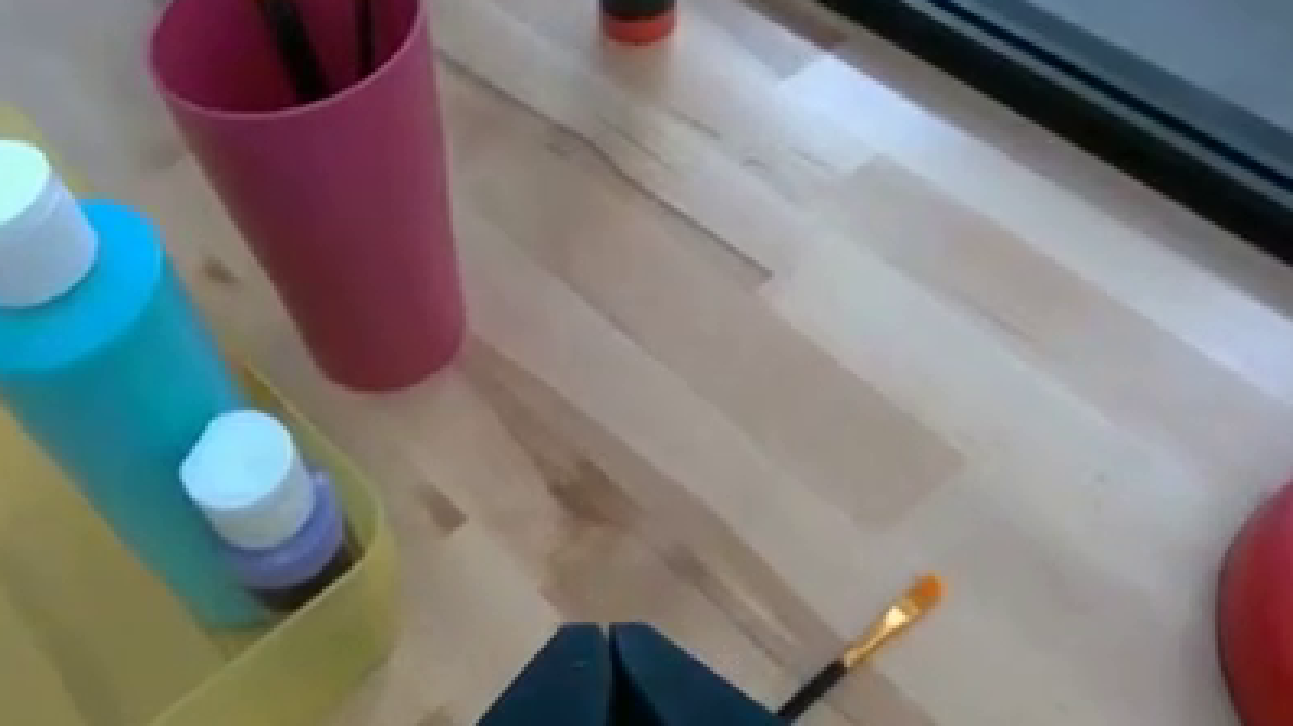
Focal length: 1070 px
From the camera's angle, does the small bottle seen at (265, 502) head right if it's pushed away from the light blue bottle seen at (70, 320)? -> yes
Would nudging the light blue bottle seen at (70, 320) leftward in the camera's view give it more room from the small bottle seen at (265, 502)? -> yes
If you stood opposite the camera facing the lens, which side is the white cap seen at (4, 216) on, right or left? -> right
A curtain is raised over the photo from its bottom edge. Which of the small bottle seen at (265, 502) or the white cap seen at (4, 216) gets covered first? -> the small bottle
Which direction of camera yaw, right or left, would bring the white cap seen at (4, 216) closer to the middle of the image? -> left
